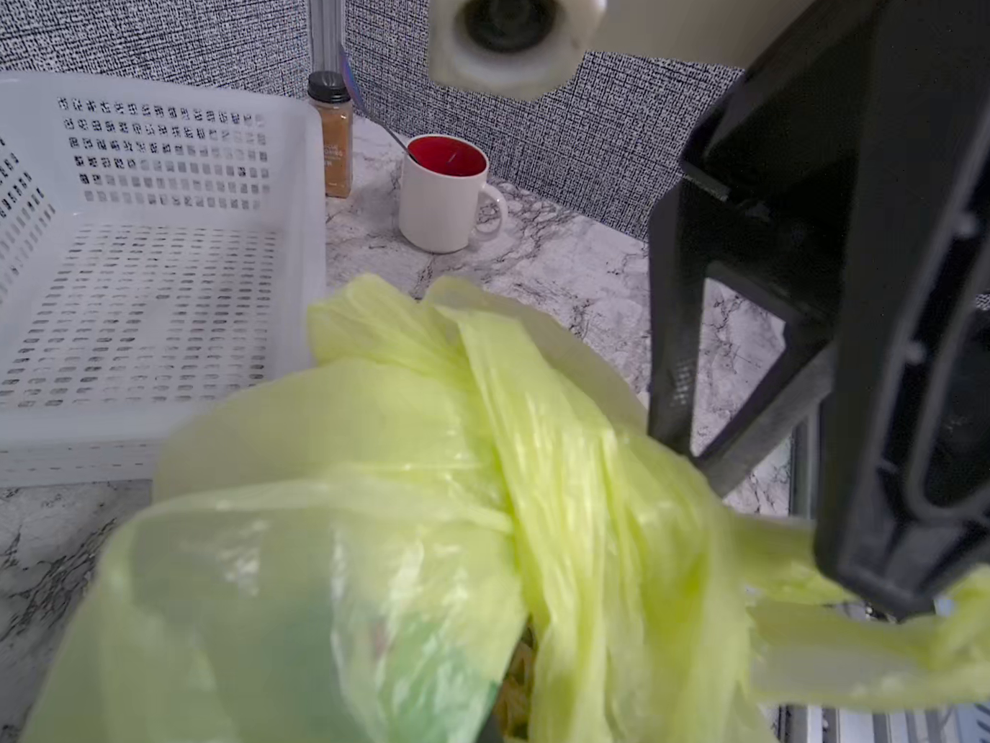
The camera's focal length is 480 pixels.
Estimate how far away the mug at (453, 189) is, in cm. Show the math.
Actual size ≈ 10.9 cm
Edge pixels: (450, 251), (456, 138)
Size in pixels = √((456 − 450)² + (251 − 138)²) = 113 px
Distance from the camera = focal length × actual size ÷ size in pixels = 480 × 10.9 ÷ 113 = 46.3 cm
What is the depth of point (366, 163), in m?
0.59
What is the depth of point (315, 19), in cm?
67.0
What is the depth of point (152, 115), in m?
0.41
